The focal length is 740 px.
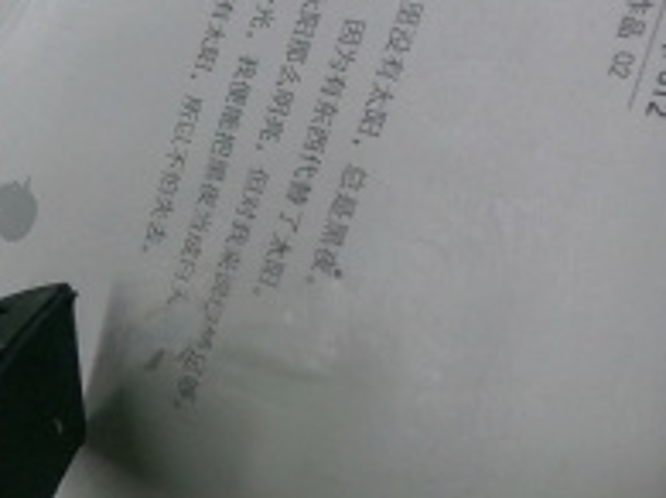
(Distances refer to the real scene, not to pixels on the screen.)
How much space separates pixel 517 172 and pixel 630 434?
30mm

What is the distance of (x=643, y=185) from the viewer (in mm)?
72

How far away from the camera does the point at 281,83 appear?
0.325 ft

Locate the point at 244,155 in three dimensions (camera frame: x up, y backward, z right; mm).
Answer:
(13, -100, -12)

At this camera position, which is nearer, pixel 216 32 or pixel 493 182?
pixel 493 182

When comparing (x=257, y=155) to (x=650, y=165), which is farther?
(x=257, y=155)

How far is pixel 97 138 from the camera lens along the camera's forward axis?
97 millimetres

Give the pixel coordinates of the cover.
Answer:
[391, 209]

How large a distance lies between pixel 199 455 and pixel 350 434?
2.2 centimetres

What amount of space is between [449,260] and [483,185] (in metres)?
0.011

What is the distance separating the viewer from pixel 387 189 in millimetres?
92

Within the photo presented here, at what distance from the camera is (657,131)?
7.2 cm

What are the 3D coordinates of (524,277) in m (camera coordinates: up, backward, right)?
(-0.003, -0.079, 0.020)

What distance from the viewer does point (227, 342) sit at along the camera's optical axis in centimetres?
9.6

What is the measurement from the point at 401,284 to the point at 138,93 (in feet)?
0.137

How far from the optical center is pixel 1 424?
0.071 m

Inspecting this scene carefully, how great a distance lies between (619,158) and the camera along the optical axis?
0.073 meters
